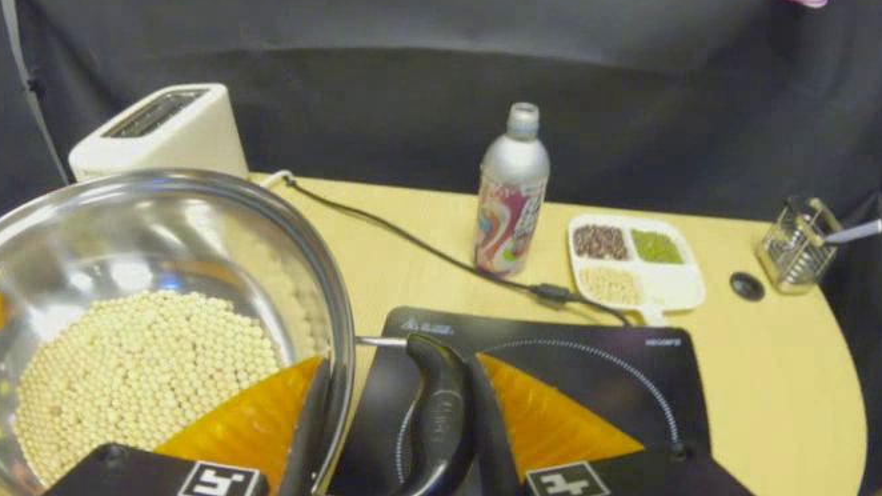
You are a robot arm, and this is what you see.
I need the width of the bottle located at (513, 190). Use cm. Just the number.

6.5

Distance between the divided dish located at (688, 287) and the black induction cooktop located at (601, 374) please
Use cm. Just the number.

19.9

